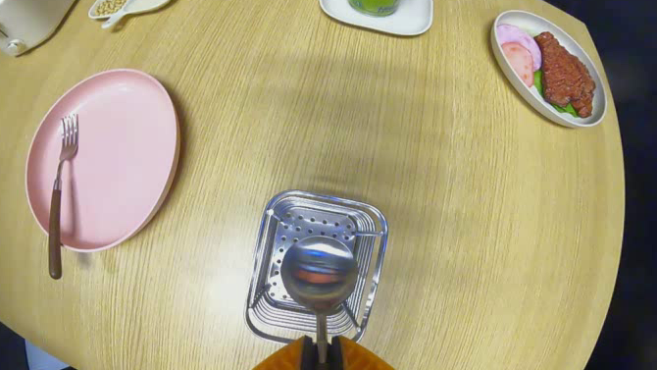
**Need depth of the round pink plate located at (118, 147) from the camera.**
27.3 cm

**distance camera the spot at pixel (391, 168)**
29.6 cm

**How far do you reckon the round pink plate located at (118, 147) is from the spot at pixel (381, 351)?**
34.5 cm

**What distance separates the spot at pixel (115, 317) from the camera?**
24.4 cm

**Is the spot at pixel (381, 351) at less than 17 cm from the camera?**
No

